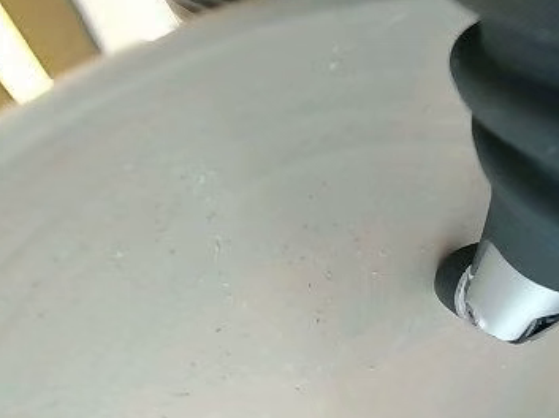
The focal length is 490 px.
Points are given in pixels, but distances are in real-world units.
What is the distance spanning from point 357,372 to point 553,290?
0.059m

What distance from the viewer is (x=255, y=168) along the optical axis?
8.3 cm

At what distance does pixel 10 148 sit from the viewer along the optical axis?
65 mm

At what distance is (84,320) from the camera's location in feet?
0.286

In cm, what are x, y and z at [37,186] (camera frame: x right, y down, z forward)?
(-3.0, -0.2, 7.0)

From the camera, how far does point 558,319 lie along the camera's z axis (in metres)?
0.097

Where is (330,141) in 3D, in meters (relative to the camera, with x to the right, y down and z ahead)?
(0.009, -0.011, 0.085)

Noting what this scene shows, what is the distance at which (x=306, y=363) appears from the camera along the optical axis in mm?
119

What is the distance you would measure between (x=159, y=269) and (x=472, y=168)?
0.221 feet

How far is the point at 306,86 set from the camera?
0.245 ft

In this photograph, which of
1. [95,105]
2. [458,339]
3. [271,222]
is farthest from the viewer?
[458,339]

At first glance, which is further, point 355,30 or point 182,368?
point 182,368

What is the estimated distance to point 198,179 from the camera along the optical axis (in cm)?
8.0

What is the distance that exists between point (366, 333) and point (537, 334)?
41mm

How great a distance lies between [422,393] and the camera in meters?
0.134

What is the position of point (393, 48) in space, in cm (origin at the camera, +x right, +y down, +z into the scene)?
(1.6, -2.3, 7.3)

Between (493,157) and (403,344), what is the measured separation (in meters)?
0.068

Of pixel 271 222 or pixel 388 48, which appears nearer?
pixel 388 48

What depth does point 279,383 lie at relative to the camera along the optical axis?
11.9cm

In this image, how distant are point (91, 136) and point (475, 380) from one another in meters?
0.120

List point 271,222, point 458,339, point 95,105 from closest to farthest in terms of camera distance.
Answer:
point 95,105 < point 271,222 < point 458,339
